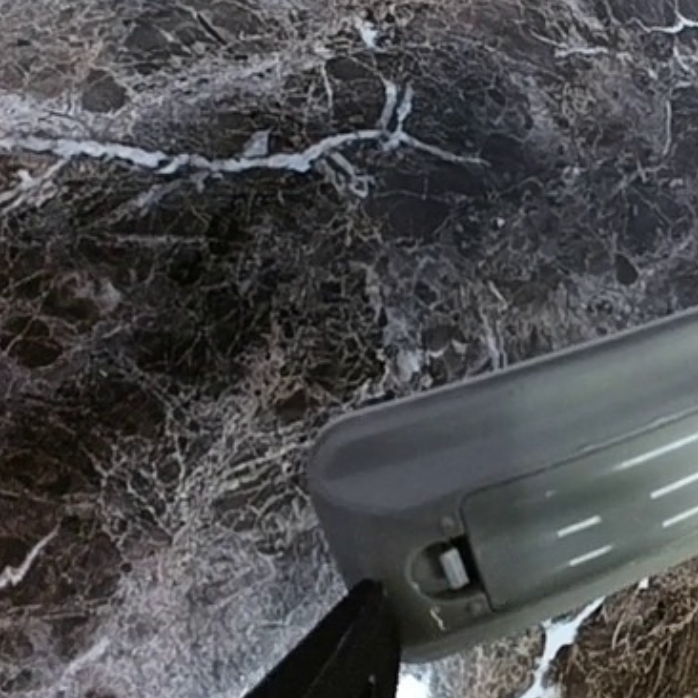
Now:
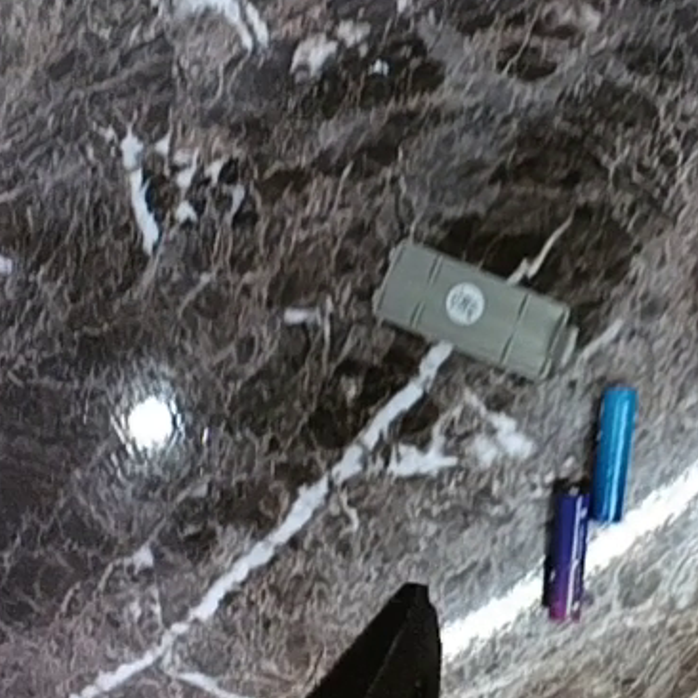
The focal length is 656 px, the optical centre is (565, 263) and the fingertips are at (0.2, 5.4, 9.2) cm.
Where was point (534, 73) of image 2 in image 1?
[37, 357]
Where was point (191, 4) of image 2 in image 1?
out of view
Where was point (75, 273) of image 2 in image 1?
out of view
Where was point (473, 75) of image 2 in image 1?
out of view
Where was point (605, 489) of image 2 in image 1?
out of view
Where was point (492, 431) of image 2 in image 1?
out of view
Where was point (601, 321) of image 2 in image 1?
[87, 638]
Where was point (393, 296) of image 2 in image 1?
out of view
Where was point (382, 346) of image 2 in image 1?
out of view
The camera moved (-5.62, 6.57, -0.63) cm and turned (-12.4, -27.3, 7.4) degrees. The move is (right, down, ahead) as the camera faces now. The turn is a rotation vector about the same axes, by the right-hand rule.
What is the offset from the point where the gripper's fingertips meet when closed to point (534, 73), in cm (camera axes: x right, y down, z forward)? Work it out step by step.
Match in image 1: (37, 357)
Lens distortion: too large to triangulate
Depth: about 20.9 cm
Right of the camera = (x - centre x) * depth / focal length = (534 - 565) * 20.9 / 656 = -1.0 cm
Down from the camera = (y - centre y) * depth / focal length = (73 - 263) * 20.9 / 656 = -6.1 cm
Offset = (right, down, depth) - fingertips = (-1.0, -6.1, 20.9) - (0.2, 5.4, 9.2) = (-1.2, -11.5, 11.7) cm
Would the fingertips close on that exact spot? no
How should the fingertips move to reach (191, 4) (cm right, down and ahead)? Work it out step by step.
Match in image 1: out of view, so can't triangulate
Depth: about 18.3 cm
Right of the camera: about -12.5 cm
Down from the camera: about -8.7 cm
Offset = (right, down, depth) - fingertips = (-12.5, -8.7, 18.3) - (0.2, 5.4, 9.2) = (-12.7, -14.1, 9.1) cm
Would the fingertips close on that exact spot? no
